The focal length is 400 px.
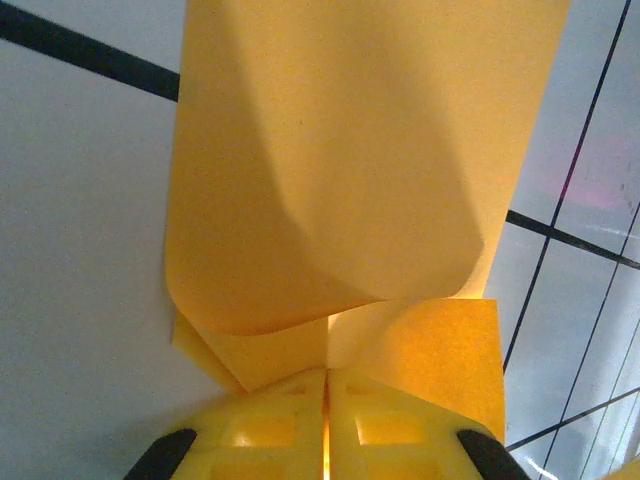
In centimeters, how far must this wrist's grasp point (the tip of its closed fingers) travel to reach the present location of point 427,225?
4.7

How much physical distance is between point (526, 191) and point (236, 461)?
0.118 m

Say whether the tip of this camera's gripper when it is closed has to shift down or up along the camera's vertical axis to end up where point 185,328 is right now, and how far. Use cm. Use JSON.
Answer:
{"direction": "up", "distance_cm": 1.9}

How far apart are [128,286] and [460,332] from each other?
88mm

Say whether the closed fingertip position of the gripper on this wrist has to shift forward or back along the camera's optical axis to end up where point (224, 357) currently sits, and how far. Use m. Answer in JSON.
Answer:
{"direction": "back", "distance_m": 0.020}

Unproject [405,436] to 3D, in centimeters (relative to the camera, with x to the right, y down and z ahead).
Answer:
(1.6, 3.6, 7.2)

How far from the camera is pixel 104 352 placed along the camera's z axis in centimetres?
6.1

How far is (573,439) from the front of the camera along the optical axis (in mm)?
252

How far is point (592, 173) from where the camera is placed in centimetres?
15.9

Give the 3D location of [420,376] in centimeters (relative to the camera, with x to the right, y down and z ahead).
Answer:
(2.7, 3.6, 10.5)

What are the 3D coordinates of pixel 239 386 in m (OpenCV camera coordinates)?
(-0.016, 0.028, 0.078)

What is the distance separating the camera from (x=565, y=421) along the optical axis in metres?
0.231

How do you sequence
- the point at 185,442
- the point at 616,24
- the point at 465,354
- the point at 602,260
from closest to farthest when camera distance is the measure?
the point at 185,442 < the point at 465,354 < the point at 616,24 < the point at 602,260

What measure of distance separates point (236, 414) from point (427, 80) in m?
0.079

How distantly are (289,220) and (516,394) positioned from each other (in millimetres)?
151

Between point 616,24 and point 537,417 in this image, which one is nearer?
point 616,24

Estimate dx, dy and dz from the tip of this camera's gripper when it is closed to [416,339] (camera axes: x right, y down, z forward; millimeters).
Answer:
(25, -8, 11)

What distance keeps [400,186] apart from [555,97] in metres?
0.075

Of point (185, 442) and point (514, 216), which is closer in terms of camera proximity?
point (185, 442)

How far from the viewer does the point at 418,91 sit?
8.7 cm

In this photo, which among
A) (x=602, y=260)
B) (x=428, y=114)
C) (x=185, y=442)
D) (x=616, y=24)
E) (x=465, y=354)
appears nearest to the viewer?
(x=185, y=442)

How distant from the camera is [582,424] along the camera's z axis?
25.7 centimetres

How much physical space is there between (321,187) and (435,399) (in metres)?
0.069

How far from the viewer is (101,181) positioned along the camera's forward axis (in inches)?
2.16

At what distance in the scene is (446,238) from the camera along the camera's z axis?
0.348 feet

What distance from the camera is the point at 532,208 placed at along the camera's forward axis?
5.32 inches

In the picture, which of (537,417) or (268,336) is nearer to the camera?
(268,336)
